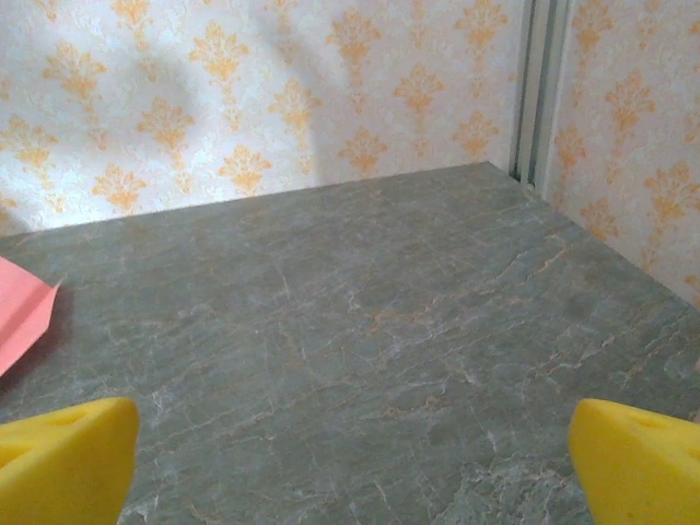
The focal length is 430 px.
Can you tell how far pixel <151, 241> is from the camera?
Somewhere near 44.3 centimeters.
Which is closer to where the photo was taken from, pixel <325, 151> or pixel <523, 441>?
Pixel <523, 441> is closest.
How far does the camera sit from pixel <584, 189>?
46.8 centimeters, roughly.
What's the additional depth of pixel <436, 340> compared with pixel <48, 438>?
I'd say 21.2 centimeters.
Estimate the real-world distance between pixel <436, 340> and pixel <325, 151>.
It's about 30.5 centimeters.
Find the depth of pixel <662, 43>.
It's 34.1 centimeters away.
